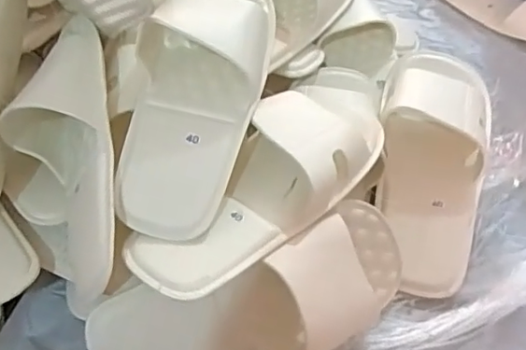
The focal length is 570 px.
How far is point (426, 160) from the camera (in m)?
0.558
